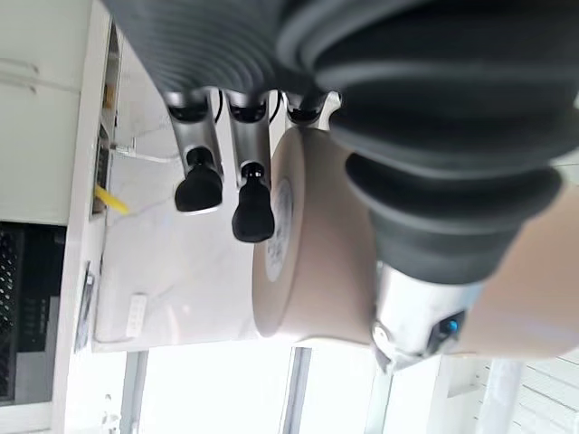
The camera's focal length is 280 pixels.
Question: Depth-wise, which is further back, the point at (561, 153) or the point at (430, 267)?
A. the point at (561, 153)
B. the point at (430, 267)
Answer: B

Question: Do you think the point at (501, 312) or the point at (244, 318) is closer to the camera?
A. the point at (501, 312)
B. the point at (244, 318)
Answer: A

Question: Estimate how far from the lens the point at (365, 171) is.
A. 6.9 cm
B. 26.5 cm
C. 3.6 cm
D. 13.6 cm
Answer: A

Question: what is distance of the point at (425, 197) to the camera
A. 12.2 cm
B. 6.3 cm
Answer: B

